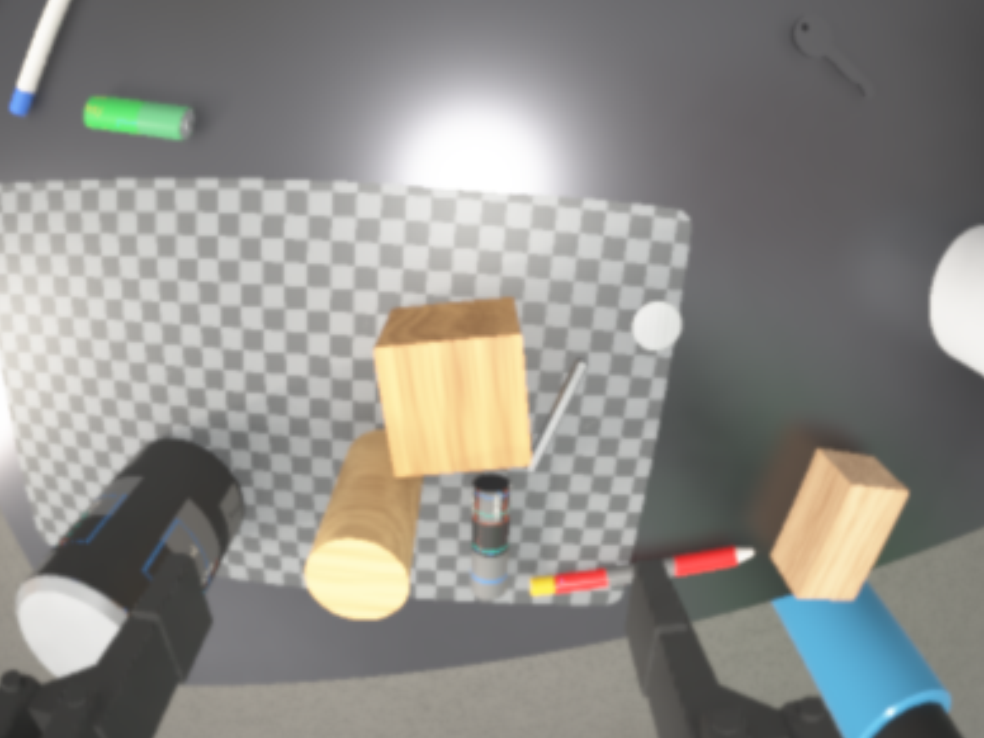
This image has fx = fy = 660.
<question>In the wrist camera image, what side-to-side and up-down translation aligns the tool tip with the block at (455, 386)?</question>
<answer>You'd go 0.6cm to the right and 0.2cm up.</answer>
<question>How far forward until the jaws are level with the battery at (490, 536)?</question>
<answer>14.8cm ahead.</answer>
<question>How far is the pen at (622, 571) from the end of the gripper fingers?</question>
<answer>Close to 21.8cm.</answer>
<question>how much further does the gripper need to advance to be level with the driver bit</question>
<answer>16.1cm along the approach axis.</answer>
